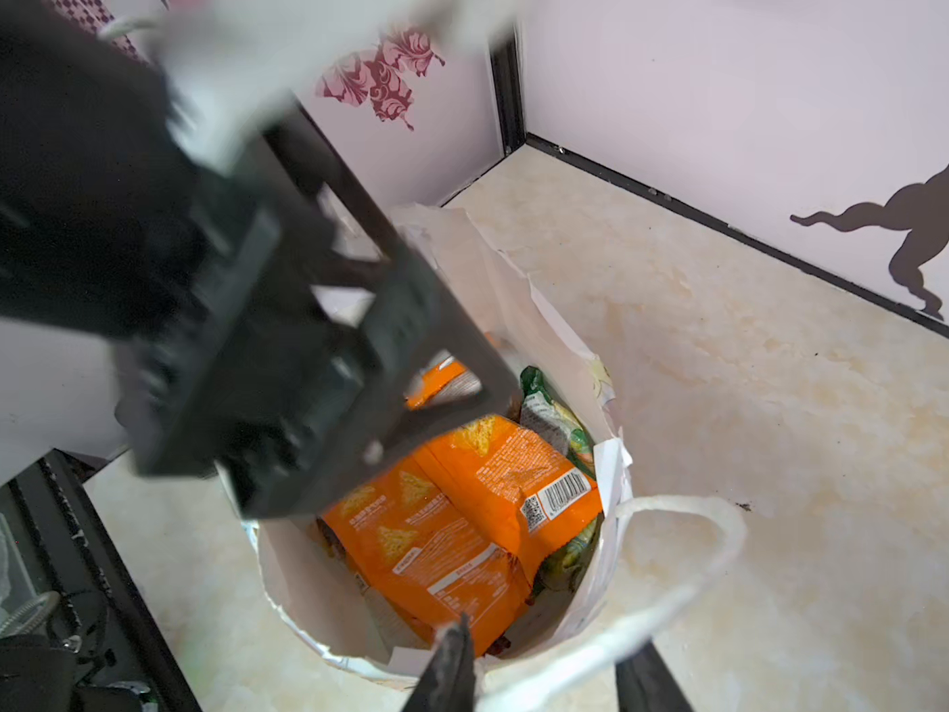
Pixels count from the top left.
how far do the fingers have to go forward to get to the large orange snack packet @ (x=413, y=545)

5 inches.

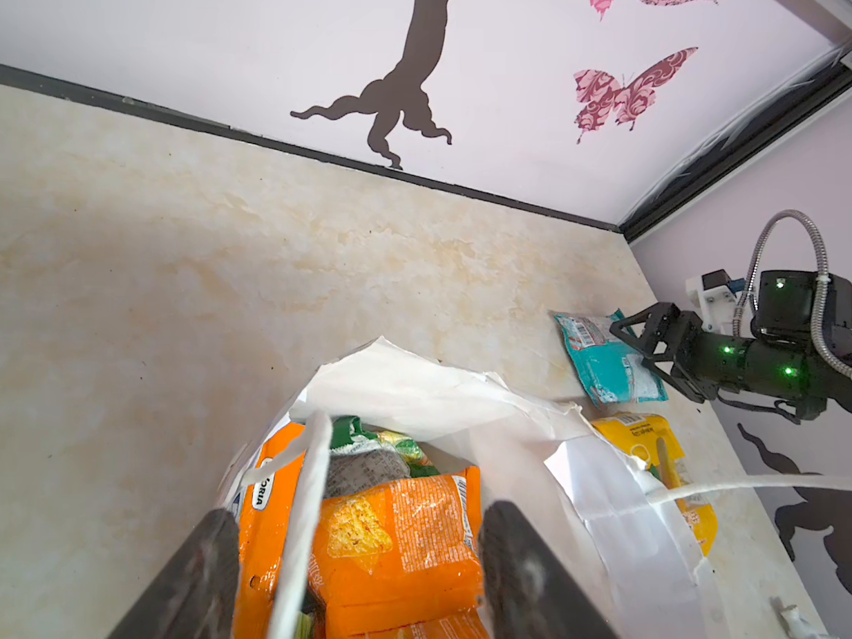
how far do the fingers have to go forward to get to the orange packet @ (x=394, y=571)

4 inches.

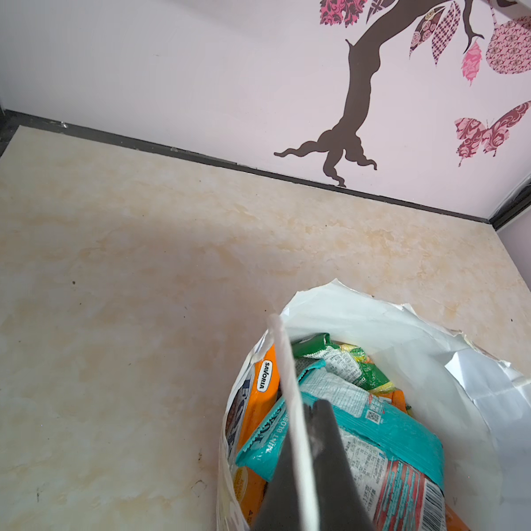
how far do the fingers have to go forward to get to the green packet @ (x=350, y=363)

7 inches.

